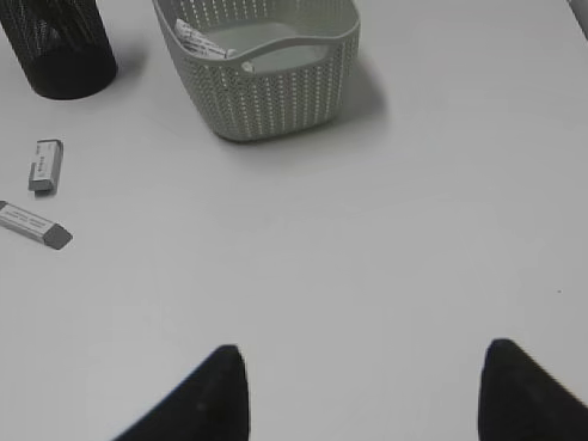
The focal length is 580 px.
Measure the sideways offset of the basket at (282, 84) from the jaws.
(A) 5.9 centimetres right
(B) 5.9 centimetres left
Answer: (B)
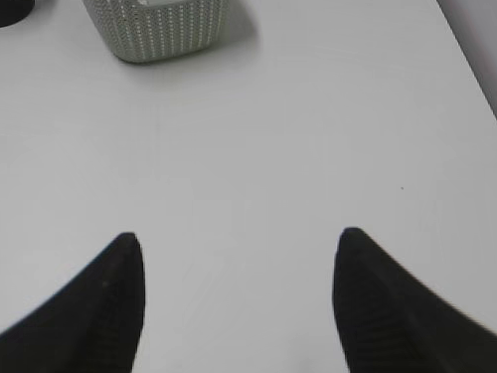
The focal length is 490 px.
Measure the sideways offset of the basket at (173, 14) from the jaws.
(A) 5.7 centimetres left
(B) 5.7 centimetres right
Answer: (A)
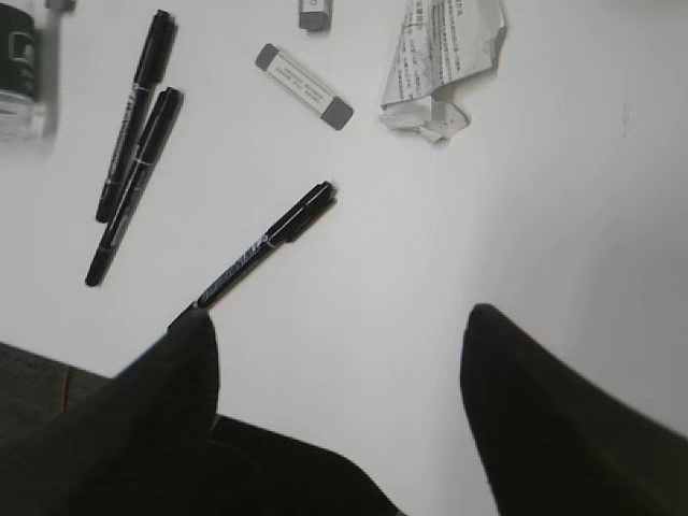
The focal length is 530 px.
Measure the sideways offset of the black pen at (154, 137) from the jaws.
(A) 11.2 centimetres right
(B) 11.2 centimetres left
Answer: (B)
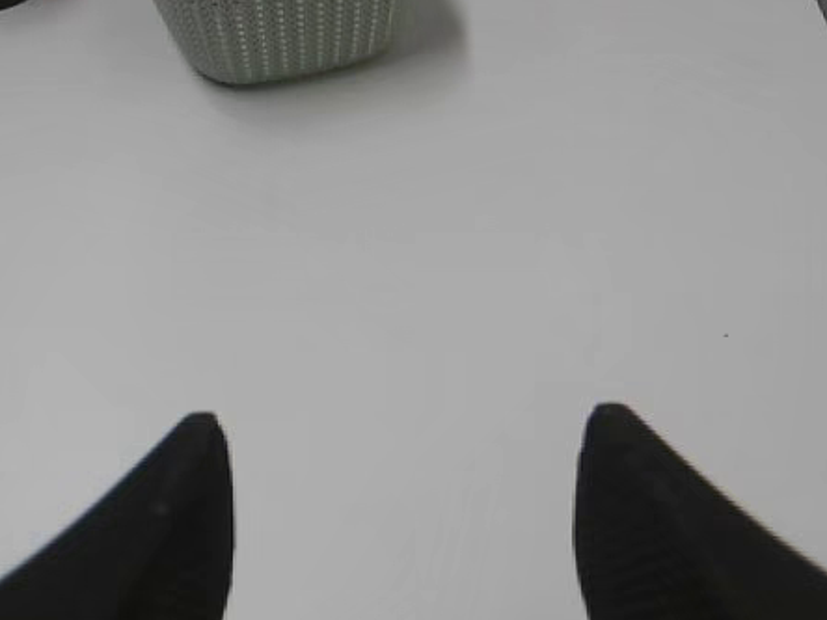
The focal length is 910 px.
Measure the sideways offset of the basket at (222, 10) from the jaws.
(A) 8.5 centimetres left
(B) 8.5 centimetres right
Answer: (A)
